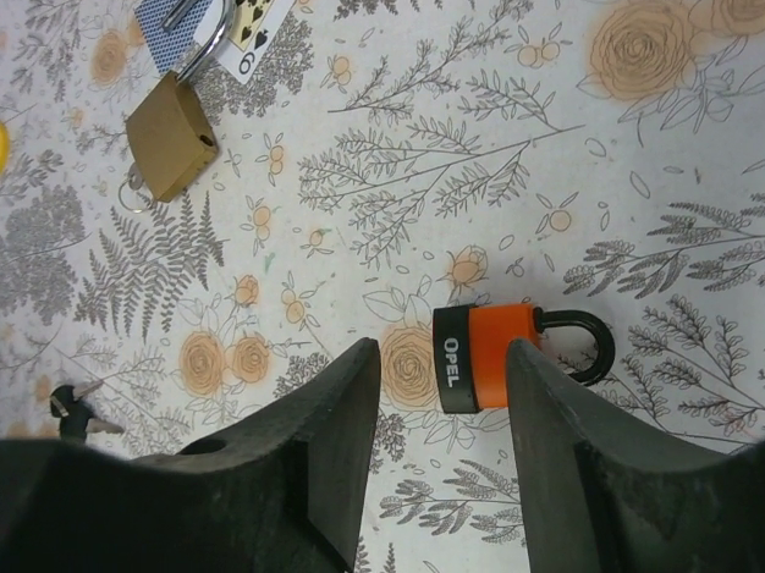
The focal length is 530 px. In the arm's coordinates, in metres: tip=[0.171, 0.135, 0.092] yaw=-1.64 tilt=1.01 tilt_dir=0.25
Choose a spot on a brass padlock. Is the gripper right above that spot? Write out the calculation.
Brass padlock: at (171, 139)
Where the gripper would land: (536, 338)
Offset right in the image ≈ -0.218 m
Offset up in the image ≈ 0.116 m
Image right, in the arm's axes = (cos(yaw), sin(yaw)) = (cos(-1.64), sin(-1.64)) = (-0.069, -0.998)
Image up, in the arm's axes = (-sin(yaw), cos(yaw)) = (0.998, -0.069)
Move = offset right × image right + offset up × image up = -0.218 × (-0.069, -0.998) + 0.116 × (0.998, -0.069) = (0.131, 0.210) m
New position = tip + move = (0.171, 0.135) + (0.131, 0.210) = (0.302, 0.345) m
Distance to move = √(0.131² + 0.210²) = 0.248 m
Lined up (within 0.02 m)? 0.248 ≥ 0.02, so no
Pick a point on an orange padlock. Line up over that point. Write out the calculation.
Orange padlock: at (477, 331)
Where the gripper would land: (536, 338)
Offset right in the image ≈ -0.018 m
Offset up in the image ≈ 0.003 m
Image right, in the arm's axes = (cos(yaw), sin(yaw)) = (cos(-1.64), sin(-1.64)) = (-0.069, -0.998)
Image up, in the arm's axes = (-sin(yaw), cos(yaw)) = (0.998, -0.069)
Move = offset right × image right + offset up × image up = -0.018 × (-0.069, -0.998) + 0.003 × (0.998, -0.069) = (0.004, 0.018) m
New position = tip + move = (0.171, 0.135) + (0.004, 0.018) = (0.175, 0.153) m
Distance to move = √(0.004² + 0.018²) = 0.018 m
Already lined up (within 0.02 m)? 0.018 < 0.02, so yes
